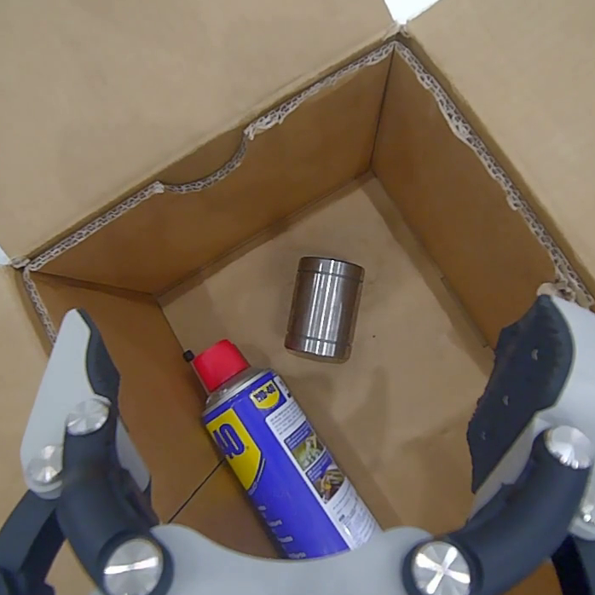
Question: gripper aperture needed for the metal cylinder? Use m. Return JSON.
Answer: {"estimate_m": 0.047}

Question: Quick question, how long is the metal cylinder? Use m. Return JSON.
Answer: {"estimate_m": 0.070}

Question: What is the true 3D distance from the cardboard box at (x=181, y=92) to the red cap at (x=219, y=361)? Use m. Return JSON.
Answer: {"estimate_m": 0.178}

